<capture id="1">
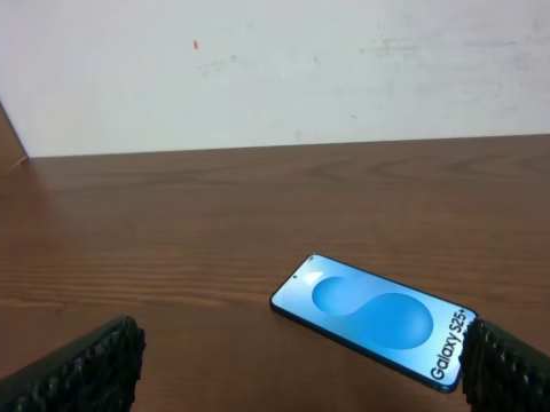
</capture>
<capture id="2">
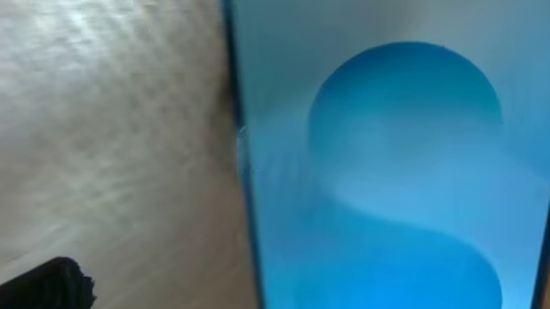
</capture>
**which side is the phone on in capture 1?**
Right

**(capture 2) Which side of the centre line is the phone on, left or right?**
Right

